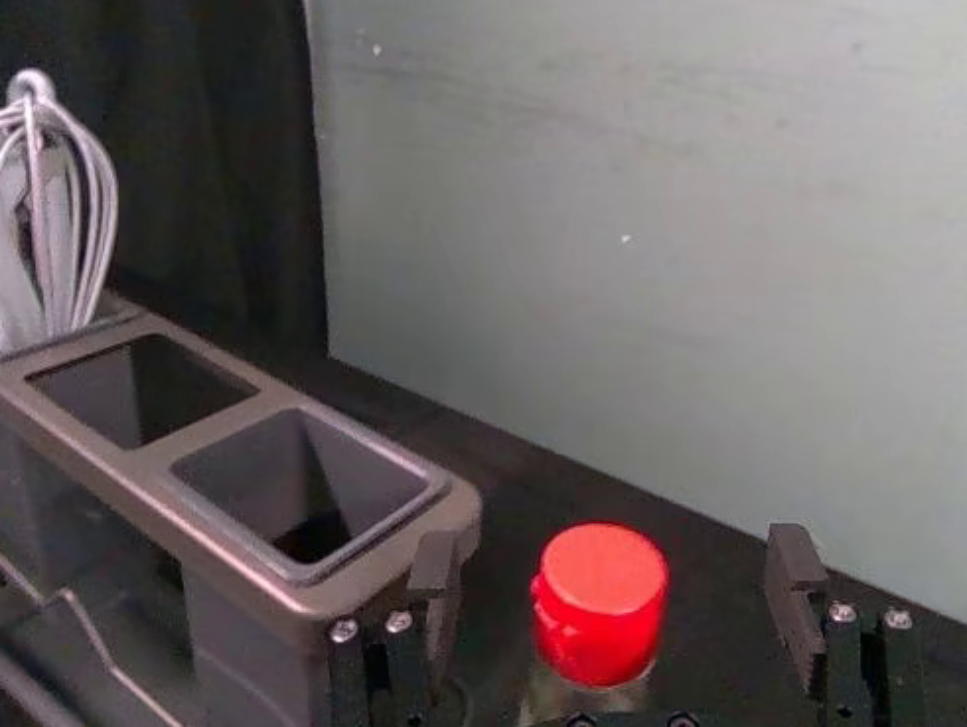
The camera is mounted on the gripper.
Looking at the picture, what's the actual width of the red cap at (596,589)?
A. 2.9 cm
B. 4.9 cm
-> A. 2.9 cm
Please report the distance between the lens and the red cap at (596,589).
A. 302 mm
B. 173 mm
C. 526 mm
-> B. 173 mm
